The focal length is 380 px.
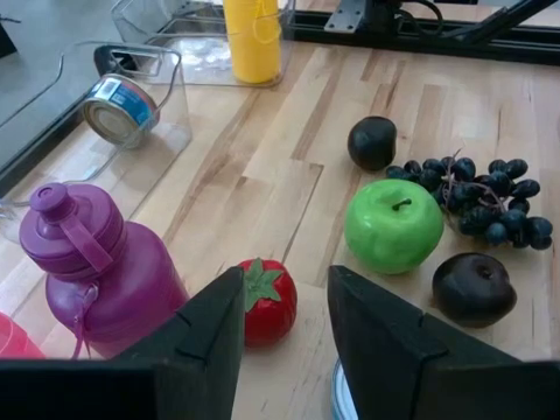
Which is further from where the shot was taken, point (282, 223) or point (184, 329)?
point (282, 223)

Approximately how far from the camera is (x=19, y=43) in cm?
268.5

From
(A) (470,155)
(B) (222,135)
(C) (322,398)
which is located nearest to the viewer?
(C) (322,398)

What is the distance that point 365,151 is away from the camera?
411mm

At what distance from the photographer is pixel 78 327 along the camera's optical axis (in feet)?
0.60

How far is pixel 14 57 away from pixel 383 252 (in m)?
3.19

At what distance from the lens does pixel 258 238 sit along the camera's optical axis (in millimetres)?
382

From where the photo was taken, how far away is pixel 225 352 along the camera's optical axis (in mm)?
72

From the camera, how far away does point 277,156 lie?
18.07 inches

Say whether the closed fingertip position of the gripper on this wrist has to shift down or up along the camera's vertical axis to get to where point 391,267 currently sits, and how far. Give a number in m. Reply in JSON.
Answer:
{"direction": "down", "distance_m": 0.028}

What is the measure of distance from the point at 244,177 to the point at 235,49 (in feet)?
0.68

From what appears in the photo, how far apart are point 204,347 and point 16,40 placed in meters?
3.58

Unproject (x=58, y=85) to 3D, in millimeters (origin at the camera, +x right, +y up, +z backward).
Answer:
(-1379, 776, -2256)

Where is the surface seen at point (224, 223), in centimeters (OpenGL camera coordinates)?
(-5.9, -1.4, -39.7)

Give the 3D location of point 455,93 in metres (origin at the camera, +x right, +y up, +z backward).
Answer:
(0.233, 0.155, -0.520)

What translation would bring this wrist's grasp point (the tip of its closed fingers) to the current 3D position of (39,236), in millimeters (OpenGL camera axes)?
(-115, 8, -58)

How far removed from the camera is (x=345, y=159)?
17.68 inches

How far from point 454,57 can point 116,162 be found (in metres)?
0.51

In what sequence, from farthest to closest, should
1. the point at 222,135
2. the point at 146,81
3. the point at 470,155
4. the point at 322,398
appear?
the point at 146,81 > the point at 222,135 > the point at 470,155 > the point at 322,398

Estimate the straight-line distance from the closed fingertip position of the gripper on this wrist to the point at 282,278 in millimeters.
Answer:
179

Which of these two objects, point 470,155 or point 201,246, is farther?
point 470,155

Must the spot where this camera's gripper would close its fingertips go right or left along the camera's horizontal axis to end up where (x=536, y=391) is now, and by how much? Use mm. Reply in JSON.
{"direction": "right", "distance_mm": 24}

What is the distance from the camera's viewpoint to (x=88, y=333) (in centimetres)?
18.9

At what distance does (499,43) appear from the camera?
1.839ft

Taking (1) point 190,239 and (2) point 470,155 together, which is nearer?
(1) point 190,239

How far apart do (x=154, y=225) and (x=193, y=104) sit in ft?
0.73

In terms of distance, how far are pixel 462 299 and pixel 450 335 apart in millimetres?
247
